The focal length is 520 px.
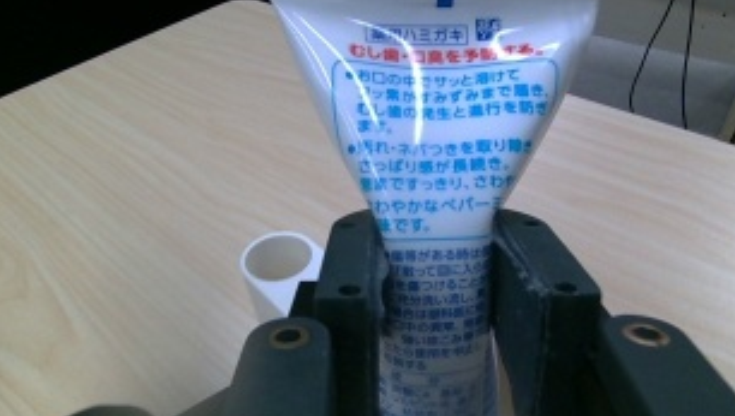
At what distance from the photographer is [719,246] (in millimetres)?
269

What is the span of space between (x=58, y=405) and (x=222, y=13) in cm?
43.7

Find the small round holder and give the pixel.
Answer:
[279,270]

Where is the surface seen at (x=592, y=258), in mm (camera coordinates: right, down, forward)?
(119, 27, 272)

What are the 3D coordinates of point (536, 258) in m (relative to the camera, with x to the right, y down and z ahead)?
(0.027, 0.008, 0.082)

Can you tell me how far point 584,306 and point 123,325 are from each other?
9.87 inches

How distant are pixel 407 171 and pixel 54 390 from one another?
0.750 feet

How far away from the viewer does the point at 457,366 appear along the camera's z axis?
92mm

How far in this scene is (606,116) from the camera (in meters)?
0.366

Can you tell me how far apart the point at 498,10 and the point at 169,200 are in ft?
0.938

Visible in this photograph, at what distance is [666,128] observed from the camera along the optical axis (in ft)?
1.152

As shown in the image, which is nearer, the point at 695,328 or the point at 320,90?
the point at 320,90

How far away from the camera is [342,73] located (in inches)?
3.81

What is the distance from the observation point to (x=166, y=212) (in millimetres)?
327

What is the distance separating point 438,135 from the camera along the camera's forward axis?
0.094 metres

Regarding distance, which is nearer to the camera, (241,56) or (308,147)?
(308,147)

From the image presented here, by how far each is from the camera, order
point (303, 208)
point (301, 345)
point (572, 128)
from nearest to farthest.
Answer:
1. point (301, 345)
2. point (303, 208)
3. point (572, 128)

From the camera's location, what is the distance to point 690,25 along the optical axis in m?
1.214

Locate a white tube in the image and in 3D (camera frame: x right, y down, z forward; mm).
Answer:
[438,114], at (13, -17, 94)
